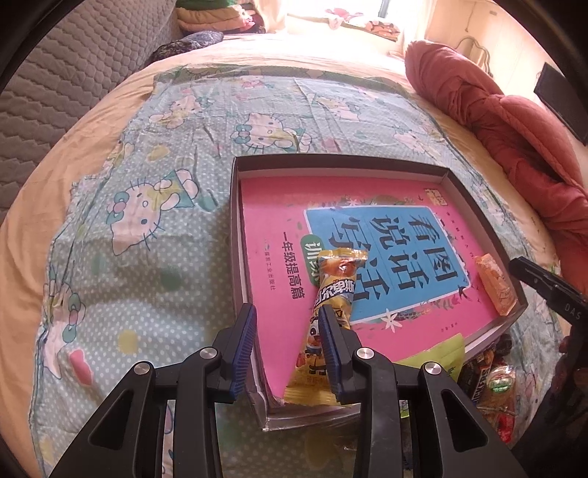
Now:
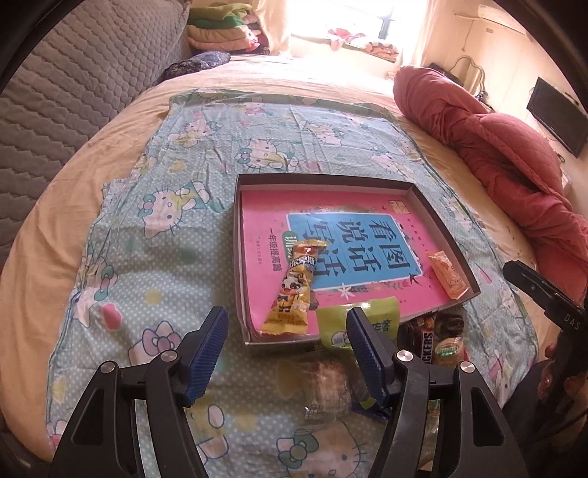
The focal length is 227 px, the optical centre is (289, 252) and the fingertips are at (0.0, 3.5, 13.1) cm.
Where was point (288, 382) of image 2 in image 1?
[321, 453]
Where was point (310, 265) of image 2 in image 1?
[350, 294]
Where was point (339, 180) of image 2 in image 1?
[364, 162]
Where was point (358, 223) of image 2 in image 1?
[396, 219]
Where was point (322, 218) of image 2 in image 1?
[352, 214]
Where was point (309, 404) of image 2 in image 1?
out of view
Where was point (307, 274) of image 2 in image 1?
[347, 309]
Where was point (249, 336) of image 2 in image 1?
[266, 405]
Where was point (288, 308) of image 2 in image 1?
[323, 369]
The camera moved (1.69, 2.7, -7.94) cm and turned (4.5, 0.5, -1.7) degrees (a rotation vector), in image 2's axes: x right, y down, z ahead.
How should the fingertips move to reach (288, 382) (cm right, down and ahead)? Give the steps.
Match in image 1: (321, 453)
Lens distortion: too large to triangulate
Depth by eye: about 17.5 cm
Right of the camera: about -0.1 cm
Down from the camera: about 11.4 cm
Offset = (right, down, depth) - fingertips = (-0.1, 11.4, 17.5) - (0.0, 3.5, 13.1) = (-0.1, 7.9, 4.4) cm
Between the fingers? no
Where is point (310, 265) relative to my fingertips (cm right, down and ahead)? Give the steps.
Match in image 1: (350, 294)
Lens distortion: small
Without the rotation = (350, 294) rotated by (-4.5, -0.5, 1.7) degrees = (347, 314)
Shift in y = 314 - 265 = 49 px
Pixels from centre = 314 - 252 = 62 px
Depth = (focal length * move down - pixels from centre * move ahead) / shift = (227 * 2.7 - 62 * (-7.94)) / 49 = (612.9 - (-492.28)) / 49 = 1105.18 / 49 = 22.6 cm
Right of the camera = (x - centre x) * depth / focal length = (310 - 289) * 22.6 / 227 = 2.1 cm
Down from the camera = (y - centre y) * depth / focal length = (265 - 252) * 22.6 / 227 = 1.3 cm
Offset = (right, down, depth) - fingertips = (2.1, 1.3, 22.6) - (0.0, 3.5, 13.1) = (2.1, -2.2, 9.5) cm
Between the fingers? no
